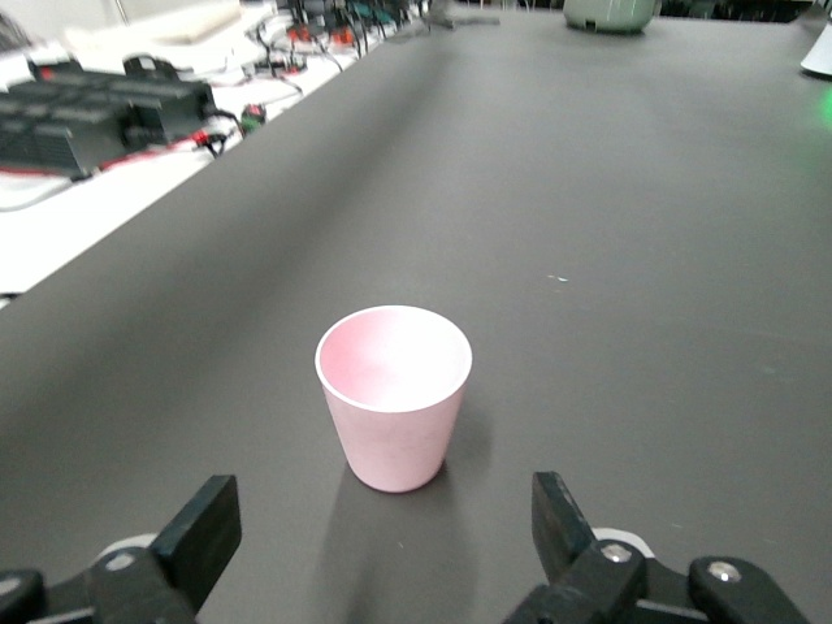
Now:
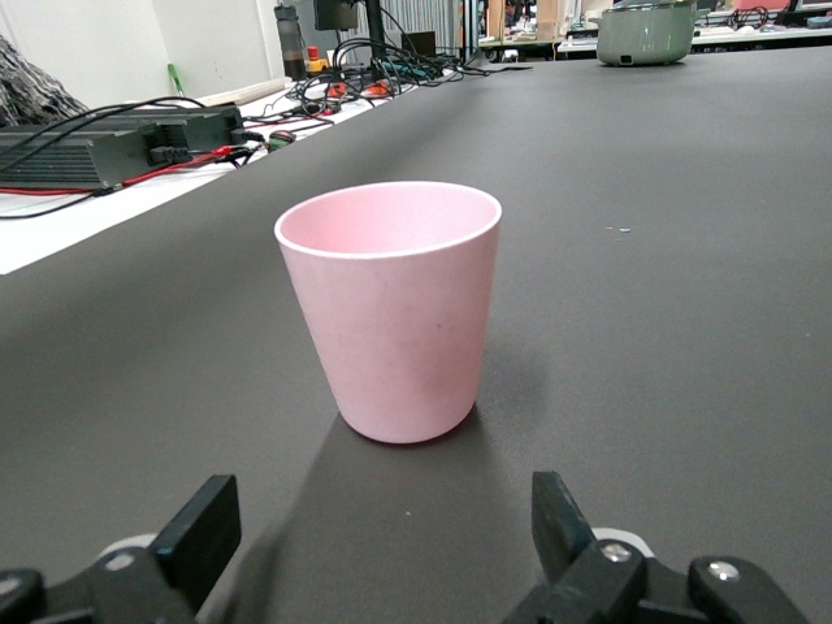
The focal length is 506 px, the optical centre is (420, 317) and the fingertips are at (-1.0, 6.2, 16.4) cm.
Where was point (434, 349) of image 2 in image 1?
[422, 448]
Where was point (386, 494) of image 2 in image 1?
[385, 531]
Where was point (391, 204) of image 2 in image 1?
[390, 332]
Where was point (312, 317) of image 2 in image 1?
[339, 422]
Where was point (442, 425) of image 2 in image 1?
[421, 479]
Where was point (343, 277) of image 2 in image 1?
[369, 418]
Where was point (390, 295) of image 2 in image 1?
[398, 428]
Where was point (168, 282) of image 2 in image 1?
[181, 316]
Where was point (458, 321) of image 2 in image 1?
[439, 433]
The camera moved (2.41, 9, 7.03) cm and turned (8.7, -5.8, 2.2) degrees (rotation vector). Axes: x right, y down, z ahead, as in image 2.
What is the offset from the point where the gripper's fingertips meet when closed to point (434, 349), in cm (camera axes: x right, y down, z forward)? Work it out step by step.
Same point in image 1: (422, 448)
Lens distortion: small
With the camera's turn undone = (422, 448) rotated by (-8.7, 5.8, -2.2) degrees = (482, 534)
Parallax in y = 534 - 349 = 185 px
Pixels from centre = 534 - 317 = 217 px
Depth = (focal length * move down - pixels from centre * move ahead) / parallax = (506 * 9 - 217 * 7.03) / 185 = (4554 - 1525.51) / 185 = 3028.49 / 185 = 16.4 cm
Right of the camera = (x - centre x) * depth / focal length = (434 - 420) * 16.4 / 506 = 0.5 cm
Down from the camera = (y - centre y) * depth / focal length = (349 - 317) * 16.4 / 506 = 1.0 cm
From the fingertips = (right, down, depth) - fingertips = (0.5, 1.0, 16.4) - (-1.0, 6.2, 16.4) = (1.5, -5.2, 0.0) cm
Is that point where the fingertips would close? no
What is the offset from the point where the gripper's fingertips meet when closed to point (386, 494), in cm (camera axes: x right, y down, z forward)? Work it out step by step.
Same point in image 1: (385, 531)
Lens distortion: small
With the camera's turn undone = (385, 531) rotated by (-8.7, 5.8, -2.2) degrees = (446, 629)
Parallax in y = 629 - 494 = 135 px
Pixels from centre = 629 - 317 = 312 px
Depth = (focal length * move down - pixels from centre * move ahead) / parallax = (506 * 9 - 312 * 7.03) / 135 = (4554 - 2193.36) / 135 = 2360.64 / 135 = 17.5 cm
Right of the camera = (x - centre x) * depth / focal length = (386 - 420) * 17.5 / 506 = -1.2 cm
Down from the camera = (y - centre y) * depth / focal length = (494 - 317) * 17.5 / 506 = 6.1 cm
From the fingertips = (right, down, depth) - fingertips = (-1.2, 6.1, 17.5) - (-1.0, 6.2, 16.4) = (-0.2, -0.1, 1.1) cm
Is that point where the fingertips would close? maybe
